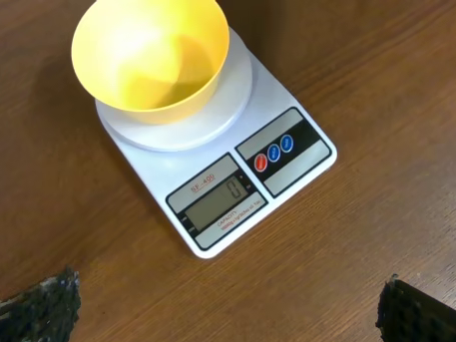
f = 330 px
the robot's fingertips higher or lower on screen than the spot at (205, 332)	higher
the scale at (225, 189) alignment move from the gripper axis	left by 0.3 in and down by 2.2 in
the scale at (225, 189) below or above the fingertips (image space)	above
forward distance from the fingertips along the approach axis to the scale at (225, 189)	6.8 in
